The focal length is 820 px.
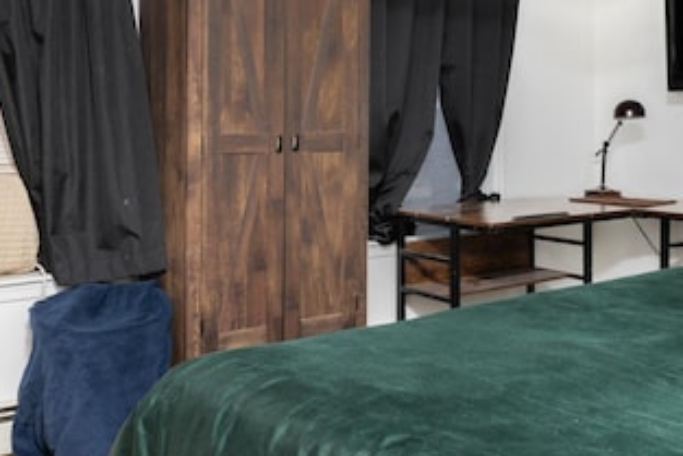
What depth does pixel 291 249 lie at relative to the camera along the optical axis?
3.37 m

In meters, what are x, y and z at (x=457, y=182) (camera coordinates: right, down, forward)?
(0.62, -0.26, 4.55)

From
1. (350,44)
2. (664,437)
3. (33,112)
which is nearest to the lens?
(664,437)

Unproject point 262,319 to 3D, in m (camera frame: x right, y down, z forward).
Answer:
(-0.32, 0.36, 3.31)

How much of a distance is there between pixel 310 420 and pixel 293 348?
369mm

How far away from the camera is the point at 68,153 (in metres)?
2.98

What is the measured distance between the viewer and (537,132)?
16.1ft

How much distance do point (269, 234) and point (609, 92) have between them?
9.25ft

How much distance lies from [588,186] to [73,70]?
11.3ft

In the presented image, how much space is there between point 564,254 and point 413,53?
68.3 inches

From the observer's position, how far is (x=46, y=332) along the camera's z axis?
9.37ft

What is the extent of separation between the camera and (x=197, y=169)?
3058 mm

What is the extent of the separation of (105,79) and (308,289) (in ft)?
3.89

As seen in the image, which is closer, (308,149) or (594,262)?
(308,149)

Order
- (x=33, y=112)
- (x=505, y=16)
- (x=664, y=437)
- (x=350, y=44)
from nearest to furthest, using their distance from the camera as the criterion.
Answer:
1. (x=664, y=437)
2. (x=33, y=112)
3. (x=350, y=44)
4. (x=505, y=16)

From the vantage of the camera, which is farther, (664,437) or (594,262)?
(594,262)

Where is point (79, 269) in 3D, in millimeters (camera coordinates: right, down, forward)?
(-994, 157, 3070)

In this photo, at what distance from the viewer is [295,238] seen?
3376 millimetres

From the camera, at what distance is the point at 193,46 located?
2971 mm

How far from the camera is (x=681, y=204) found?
4.53 metres

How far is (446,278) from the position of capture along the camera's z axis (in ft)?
14.4

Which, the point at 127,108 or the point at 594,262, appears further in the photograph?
the point at 594,262

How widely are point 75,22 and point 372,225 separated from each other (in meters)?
1.78
